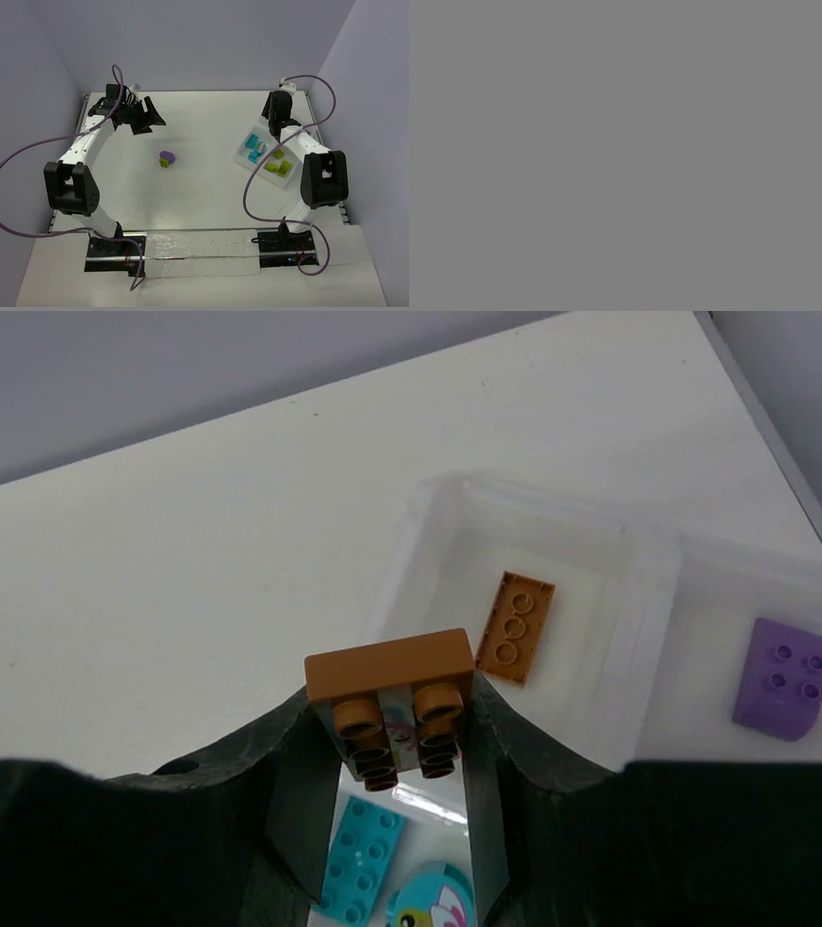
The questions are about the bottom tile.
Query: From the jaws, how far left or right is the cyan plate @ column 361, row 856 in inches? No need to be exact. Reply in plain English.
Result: With respect to the gripper tips, the lateral displacement of the cyan plate @ column 361, row 856 is 1 inch left.
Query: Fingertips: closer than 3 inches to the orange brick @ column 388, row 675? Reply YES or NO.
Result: YES.
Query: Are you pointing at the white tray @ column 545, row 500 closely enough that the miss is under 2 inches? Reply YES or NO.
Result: NO.
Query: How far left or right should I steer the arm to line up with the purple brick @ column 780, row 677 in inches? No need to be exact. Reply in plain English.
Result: In the left-right direction, the purple brick @ column 780, row 677 is displaced from the claw by 8 inches right.
